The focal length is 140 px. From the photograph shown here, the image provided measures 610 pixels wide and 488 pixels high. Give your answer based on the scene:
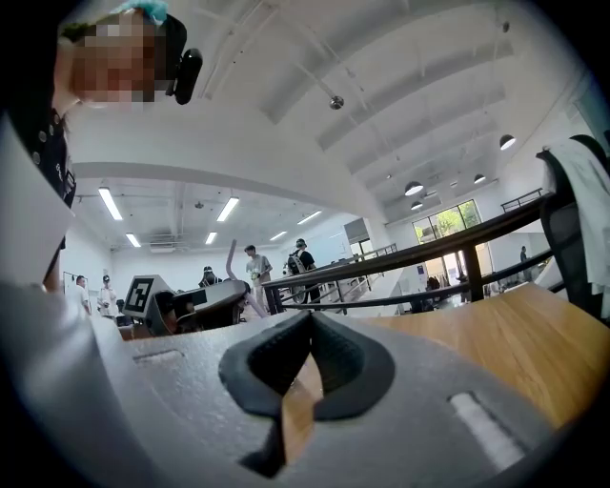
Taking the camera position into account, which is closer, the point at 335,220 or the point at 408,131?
the point at 408,131

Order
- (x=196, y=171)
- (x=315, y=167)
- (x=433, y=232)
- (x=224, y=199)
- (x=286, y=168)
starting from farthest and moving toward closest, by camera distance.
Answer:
(x=433, y=232) → (x=224, y=199) → (x=315, y=167) → (x=286, y=168) → (x=196, y=171)

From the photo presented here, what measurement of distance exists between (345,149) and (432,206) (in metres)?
4.667

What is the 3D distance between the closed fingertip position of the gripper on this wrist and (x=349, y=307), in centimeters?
82.0

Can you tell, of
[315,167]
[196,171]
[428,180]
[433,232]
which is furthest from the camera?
[433,232]

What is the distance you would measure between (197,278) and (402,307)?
28.549ft

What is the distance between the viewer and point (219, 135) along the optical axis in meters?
1.445

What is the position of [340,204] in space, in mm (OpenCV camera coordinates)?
(760, -822, 3159)

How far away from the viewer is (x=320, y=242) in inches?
224.10

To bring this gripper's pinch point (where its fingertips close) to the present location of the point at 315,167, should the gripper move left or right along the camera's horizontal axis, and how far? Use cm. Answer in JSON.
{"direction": "right", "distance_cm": 19.3}

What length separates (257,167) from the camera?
5.774 ft

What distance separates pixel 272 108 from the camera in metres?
2.034

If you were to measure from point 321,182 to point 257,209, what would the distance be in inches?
120.05

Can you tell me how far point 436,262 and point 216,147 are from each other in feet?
27.056

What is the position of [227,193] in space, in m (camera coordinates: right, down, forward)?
(-2.314, -1.388, 3.768)

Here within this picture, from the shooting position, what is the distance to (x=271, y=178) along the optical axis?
6.142 ft

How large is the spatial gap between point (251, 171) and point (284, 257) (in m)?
4.814

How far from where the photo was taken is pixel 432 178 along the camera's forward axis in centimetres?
443.9

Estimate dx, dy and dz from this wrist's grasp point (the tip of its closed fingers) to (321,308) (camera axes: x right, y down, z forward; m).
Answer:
(0.108, 0.415, 0.834)

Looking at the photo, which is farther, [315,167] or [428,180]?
[428,180]

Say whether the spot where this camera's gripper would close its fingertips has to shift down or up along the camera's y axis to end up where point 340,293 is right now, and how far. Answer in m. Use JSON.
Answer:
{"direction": "down", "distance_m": 0.821}

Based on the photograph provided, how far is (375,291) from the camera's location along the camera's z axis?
3043mm

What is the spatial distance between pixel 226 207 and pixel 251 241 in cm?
302.9

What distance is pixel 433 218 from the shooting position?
16.673 feet

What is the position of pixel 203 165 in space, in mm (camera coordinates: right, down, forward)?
(-1125, -820, 1265)

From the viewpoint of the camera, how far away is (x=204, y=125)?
1306 mm

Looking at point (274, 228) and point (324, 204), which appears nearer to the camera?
point (324, 204)
